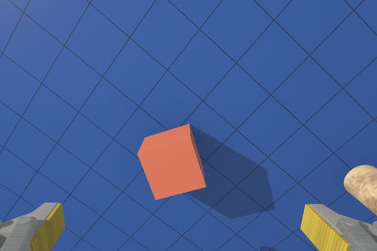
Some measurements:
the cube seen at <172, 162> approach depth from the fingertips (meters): 0.036
